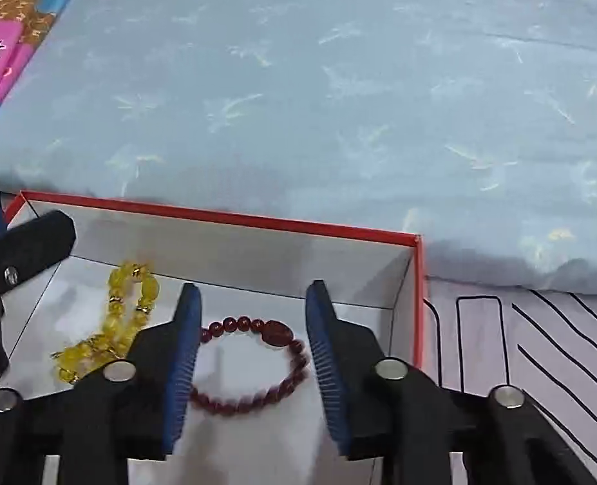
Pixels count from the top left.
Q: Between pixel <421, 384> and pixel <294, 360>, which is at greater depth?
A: Pixel <294, 360>.
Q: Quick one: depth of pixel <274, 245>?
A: Around 19.0 cm.
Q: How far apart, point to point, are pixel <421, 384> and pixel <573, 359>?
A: Around 18.0 cm.
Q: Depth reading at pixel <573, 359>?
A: Around 18.6 cm.
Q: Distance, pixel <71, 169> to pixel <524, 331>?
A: Around 31.4 cm.
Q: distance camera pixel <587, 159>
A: Around 23.5 cm.
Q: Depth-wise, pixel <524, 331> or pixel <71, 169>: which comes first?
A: Pixel <524, 331>.
